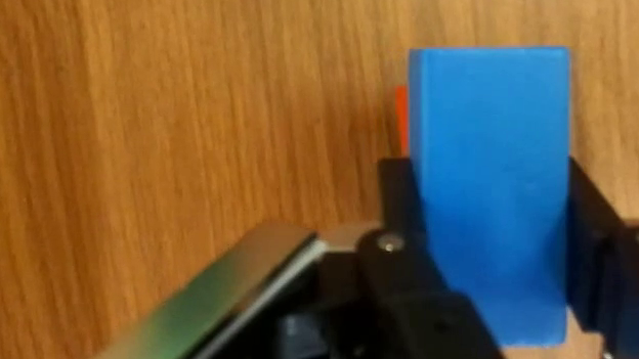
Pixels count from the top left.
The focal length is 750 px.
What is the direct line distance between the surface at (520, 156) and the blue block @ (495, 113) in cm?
About 1.0 cm.
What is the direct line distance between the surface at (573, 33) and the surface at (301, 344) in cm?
About 17.2 cm.
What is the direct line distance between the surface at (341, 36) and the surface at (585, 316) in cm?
About 13.7 cm.
